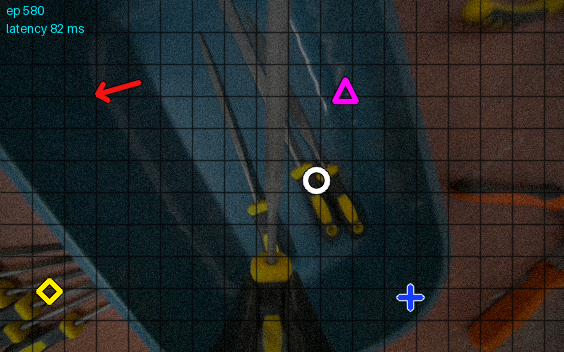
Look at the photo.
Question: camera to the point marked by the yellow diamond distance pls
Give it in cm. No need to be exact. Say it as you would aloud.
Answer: Sixteen centimetres

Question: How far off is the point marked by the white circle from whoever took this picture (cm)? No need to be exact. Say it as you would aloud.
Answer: Fifteen centimetres

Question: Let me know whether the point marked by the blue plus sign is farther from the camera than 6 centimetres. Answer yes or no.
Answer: Yes

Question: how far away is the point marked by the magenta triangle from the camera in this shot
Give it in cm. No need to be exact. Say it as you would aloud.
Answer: Twelve centimetres

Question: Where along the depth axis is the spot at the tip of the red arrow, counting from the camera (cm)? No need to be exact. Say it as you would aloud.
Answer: Twelve centimetres

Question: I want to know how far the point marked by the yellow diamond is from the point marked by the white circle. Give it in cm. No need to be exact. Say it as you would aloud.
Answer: Twenty-three centimetres

